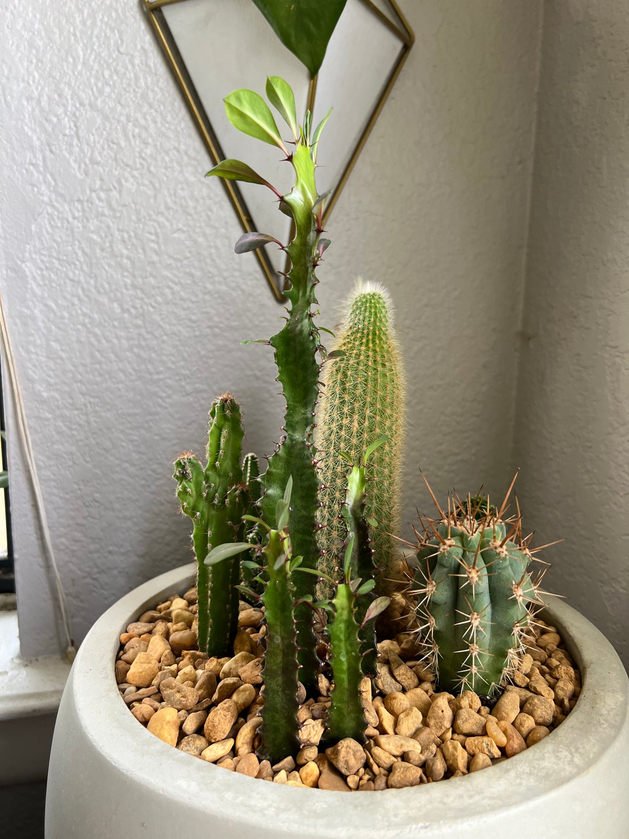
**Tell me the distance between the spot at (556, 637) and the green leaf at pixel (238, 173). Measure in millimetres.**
348 mm

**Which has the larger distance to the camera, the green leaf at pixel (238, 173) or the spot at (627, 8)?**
the spot at (627, 8)

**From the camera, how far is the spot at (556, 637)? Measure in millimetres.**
596 mm

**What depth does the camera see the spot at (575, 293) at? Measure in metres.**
0.699 m

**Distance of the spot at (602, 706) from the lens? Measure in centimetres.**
50.0 cm

